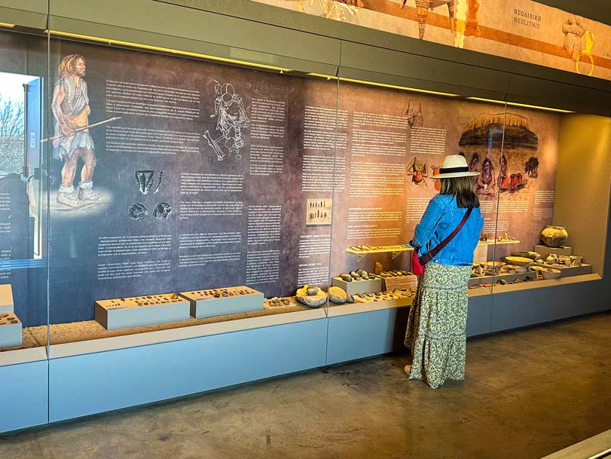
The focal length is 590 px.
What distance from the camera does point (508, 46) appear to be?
6.94m

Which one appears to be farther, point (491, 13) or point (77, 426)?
point (491, 13)

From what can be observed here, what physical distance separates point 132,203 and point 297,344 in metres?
1.94

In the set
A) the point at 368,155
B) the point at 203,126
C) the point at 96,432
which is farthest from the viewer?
the point at 368,155

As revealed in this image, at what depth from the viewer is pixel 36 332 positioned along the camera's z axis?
4.40 m

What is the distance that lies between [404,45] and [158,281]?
11.0ft

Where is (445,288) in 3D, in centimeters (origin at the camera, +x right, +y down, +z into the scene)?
(127, 53, 528)

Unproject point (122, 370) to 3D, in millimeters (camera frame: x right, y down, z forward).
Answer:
(-1392, 1075, 4612)

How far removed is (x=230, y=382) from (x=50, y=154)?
7.67ft

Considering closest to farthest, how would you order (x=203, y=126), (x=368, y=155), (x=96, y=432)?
(x=96, y=432) → (x=203, y=126) → (x=368, y=155)

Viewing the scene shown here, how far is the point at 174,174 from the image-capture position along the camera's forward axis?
5.09 metres

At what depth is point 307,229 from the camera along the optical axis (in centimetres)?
593

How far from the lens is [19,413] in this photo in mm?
4223

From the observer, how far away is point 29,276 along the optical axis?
14.5ft

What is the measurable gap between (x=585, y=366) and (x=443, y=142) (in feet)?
9.44

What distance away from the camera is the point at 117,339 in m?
4.66

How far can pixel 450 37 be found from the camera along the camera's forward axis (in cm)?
637

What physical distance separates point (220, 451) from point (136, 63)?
3.01 metres

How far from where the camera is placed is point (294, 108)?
570 centimetres

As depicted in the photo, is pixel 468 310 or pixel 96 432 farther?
pixel 468 310

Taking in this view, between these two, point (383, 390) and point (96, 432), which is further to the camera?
point (383, 390)

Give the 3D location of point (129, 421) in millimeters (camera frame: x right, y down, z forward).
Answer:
(-1315, 1445, 4544)

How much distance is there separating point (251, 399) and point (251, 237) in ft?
4.91
